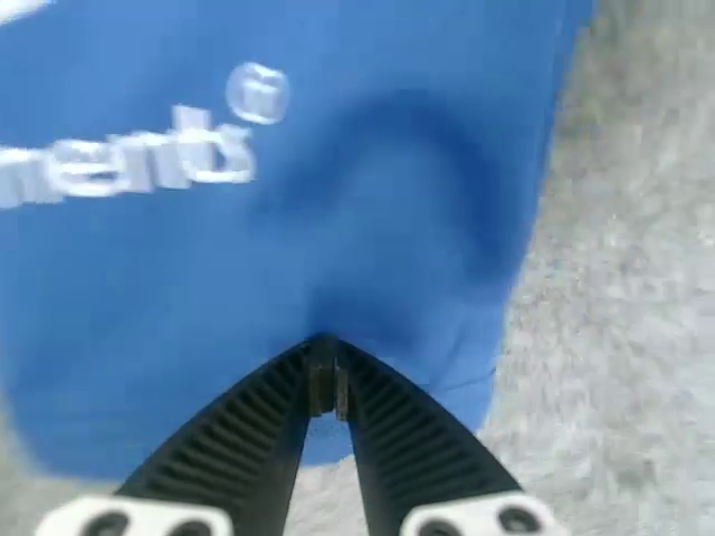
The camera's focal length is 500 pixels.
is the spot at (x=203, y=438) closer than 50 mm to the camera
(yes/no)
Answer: no
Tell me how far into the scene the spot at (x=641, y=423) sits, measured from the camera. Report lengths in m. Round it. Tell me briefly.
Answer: In this image, the depth of the spot at (x=641, y=423) is roughly 0.17 m.
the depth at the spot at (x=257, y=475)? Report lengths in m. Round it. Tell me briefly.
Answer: The estimated depth of the spot at (x=257, y=475) from the camera is 0.09 m.
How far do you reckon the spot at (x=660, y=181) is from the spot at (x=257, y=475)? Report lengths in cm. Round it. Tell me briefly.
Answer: Measured in 3D, the distance from the spot at (x=660, y=181) to the spot at (x=257, y=475) is 13 cm.
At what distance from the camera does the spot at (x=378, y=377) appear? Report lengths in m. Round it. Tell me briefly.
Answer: The depth of the spot at (x=378, y=377) is 0.12 m.
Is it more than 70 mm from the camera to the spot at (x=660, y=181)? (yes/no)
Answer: yes
